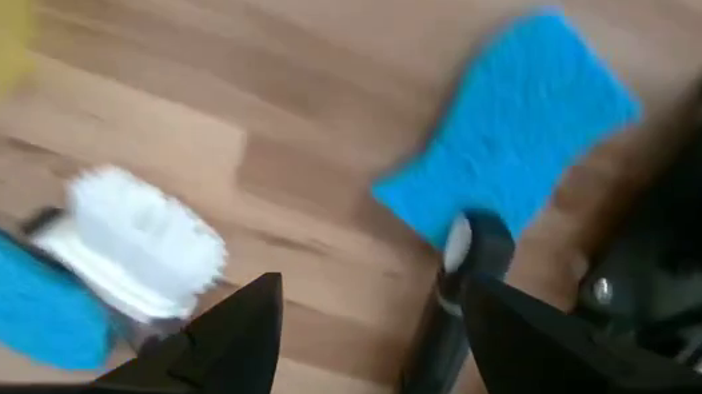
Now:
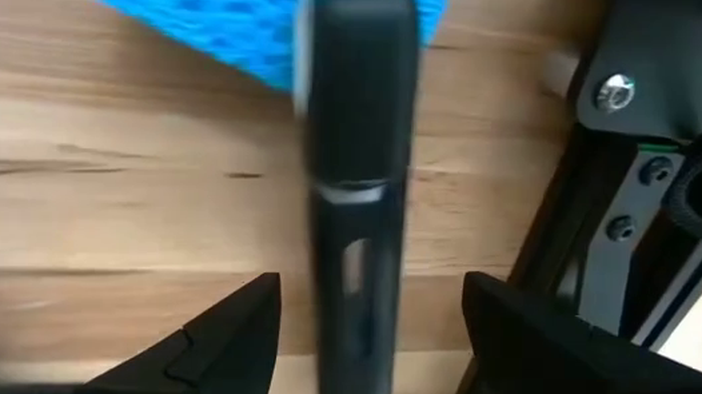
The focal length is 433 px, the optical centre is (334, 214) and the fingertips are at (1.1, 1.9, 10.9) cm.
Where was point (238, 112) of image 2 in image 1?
[401, 245]
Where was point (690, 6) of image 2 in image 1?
[651, 259]
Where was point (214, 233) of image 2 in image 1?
[363, 301]
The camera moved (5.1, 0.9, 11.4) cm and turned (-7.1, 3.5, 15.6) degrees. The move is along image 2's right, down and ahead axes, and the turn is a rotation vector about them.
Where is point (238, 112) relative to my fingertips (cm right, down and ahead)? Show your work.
In image 1: (401, 245)
Lens distortion: small
Corrected for the turn = (401, 245) rotated by (7.1, -3.5, -15.6) degrees = (373, 176)
Shift in x = 373 − 238 = 135 px
Pixels from centre = 373 − 334 = 39 px
Depth = (focal length × move right − pixels from centre × move ahead) / shift = (433 × 5.1 − 39 × 11.4) / 135 = (2208.3 − 444.6) / 135 = 1763.7 / 135 = 13.1 cm
Right of the camera = (x − centre x) × depth / focal length = (238 − 334) × 13.1 / 433 = -2.9 cm
Down from the camera = (y − centre y) × depth / focal length = (112 − 214) × 13.1 / 433 = -3.1 cm
From the fingertips = (right, down, depth) − fingertips = (-2.9, -3.1, 13.1) − (1.1, 1.9, 10.9) = (-4.0, -5.0, 2.2) cm
Between the fingers? no
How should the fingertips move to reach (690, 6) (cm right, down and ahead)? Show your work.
In image 1: (651, 259)
Lens distortion: small
Corrected for the turn = (651, 259) rotated by (7.1, -3.5, -15.6) degrees = (608, 125)
Shift in y = 125 − 6 = 119 px
Pixels from centre = 125 − 214 = -89 px
Depth = (focal length × move down − pixels from centre × move ahead) / shift = (433 × 0.9 − (-89) × 11.4) / 119 = (389.7 − (-1014.6)) / 119 = 1404.3 / 119 = 11.8 cm
Right of the camera ≈ 9.8 cm
Down from the camera ≈ -5.8 cm
From the fingertips = (right, down, depth) − fingertips = (9.8, -5.8, 11.8) − (1.1, 1.9, 10.9) = (8.7, -7.7, 0.9) cm
Between the fingers? no
